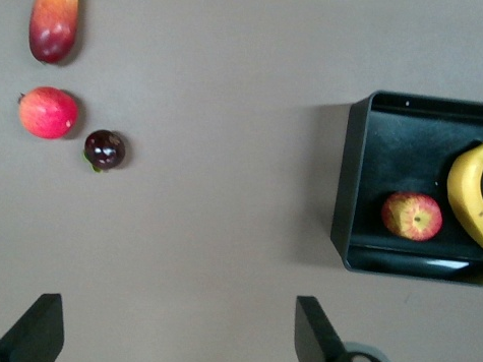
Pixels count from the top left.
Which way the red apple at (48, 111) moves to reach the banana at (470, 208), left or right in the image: right.
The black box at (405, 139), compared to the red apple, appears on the right side in the image.
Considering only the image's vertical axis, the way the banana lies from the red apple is down.
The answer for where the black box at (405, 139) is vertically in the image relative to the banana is up.
